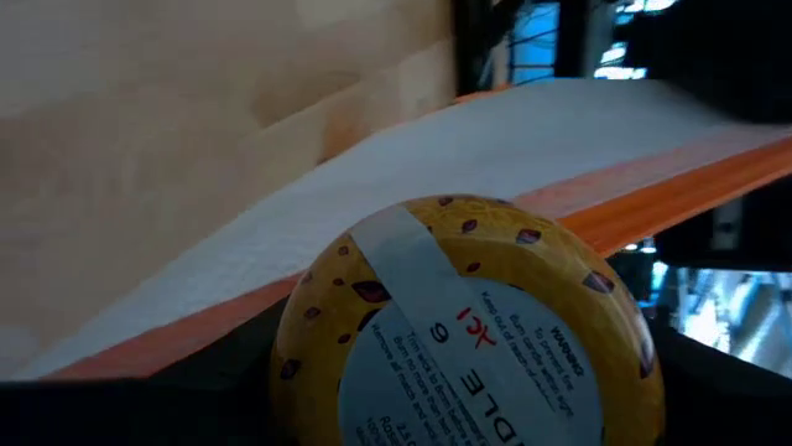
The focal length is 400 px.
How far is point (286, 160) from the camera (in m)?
0.250
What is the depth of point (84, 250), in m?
0.161
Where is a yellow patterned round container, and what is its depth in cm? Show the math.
Location: (369, 389)
Edge pixels: (281, 320), (642, 320)
Size in the image = 642 - 281 = 361 px
Actual size ≈ 6.1 cm
Depth = focal length * actual size / size in the image = 400 * 6.1 / 361 = 6.8 cm
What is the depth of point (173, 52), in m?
0.178
